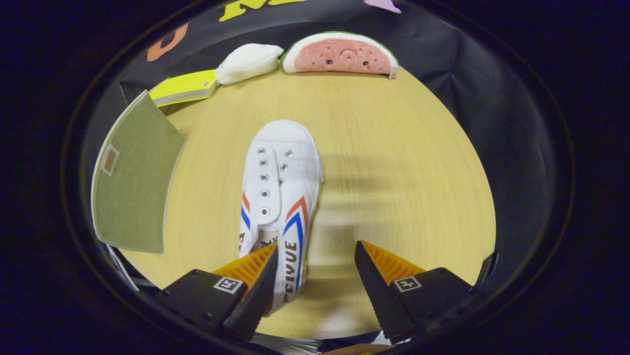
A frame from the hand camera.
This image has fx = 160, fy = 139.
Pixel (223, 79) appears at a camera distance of 251 mm.
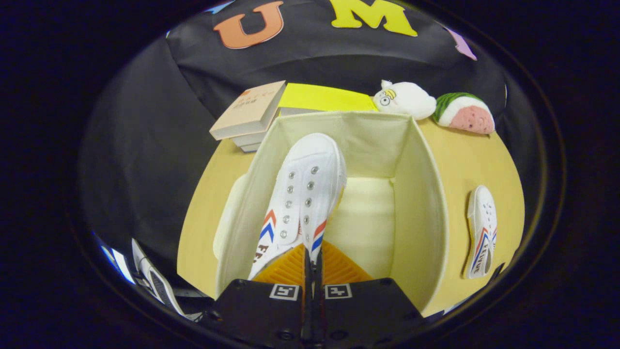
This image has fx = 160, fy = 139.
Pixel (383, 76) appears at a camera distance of 449 mm.
